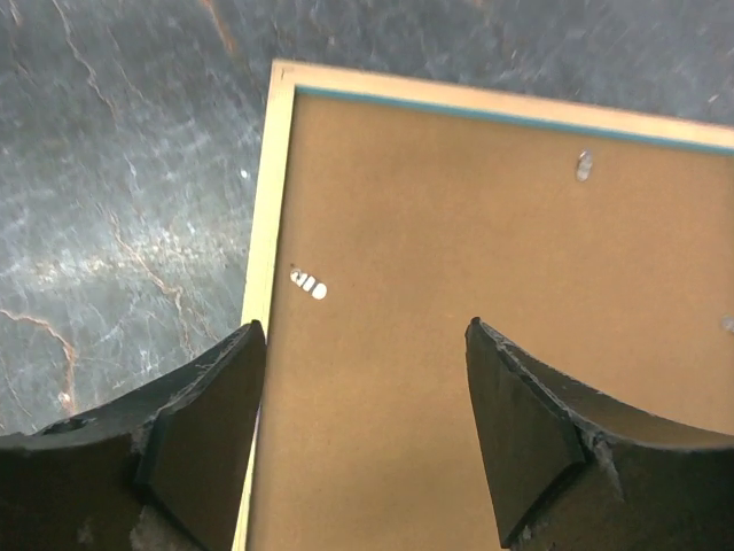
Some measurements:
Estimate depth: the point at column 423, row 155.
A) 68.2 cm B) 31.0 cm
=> B)
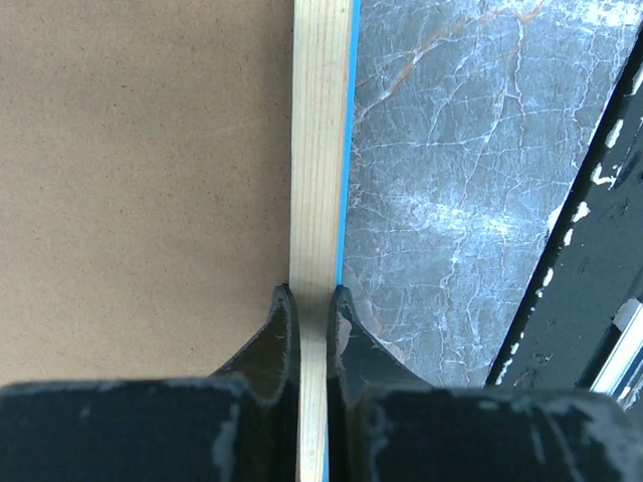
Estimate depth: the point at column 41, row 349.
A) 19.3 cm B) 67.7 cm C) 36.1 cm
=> A)
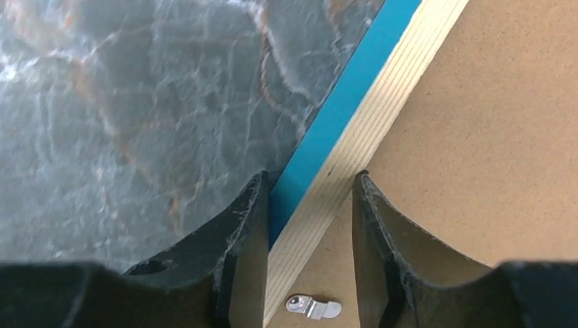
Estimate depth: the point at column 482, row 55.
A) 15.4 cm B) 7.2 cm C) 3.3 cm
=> A)
